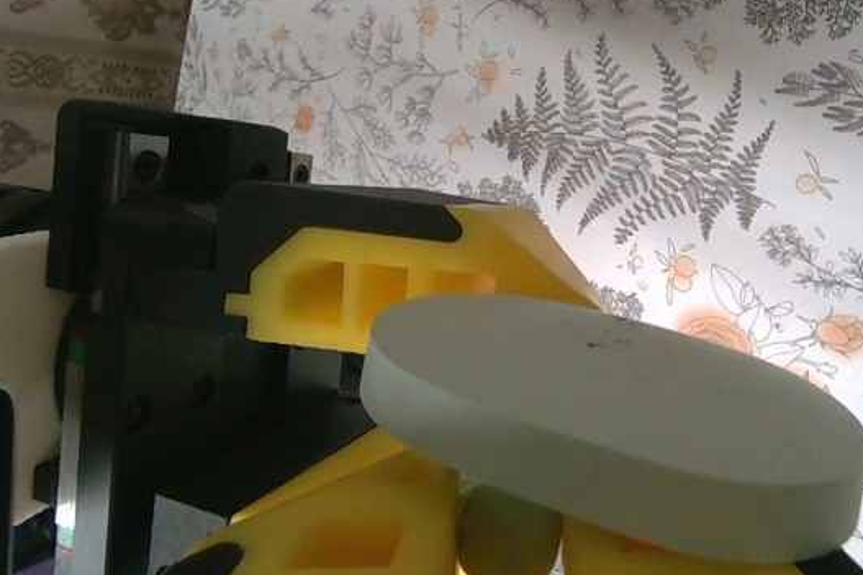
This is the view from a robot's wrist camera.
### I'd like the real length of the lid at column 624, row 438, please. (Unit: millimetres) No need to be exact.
53 millimeters.

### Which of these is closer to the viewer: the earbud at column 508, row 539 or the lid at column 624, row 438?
The lid.

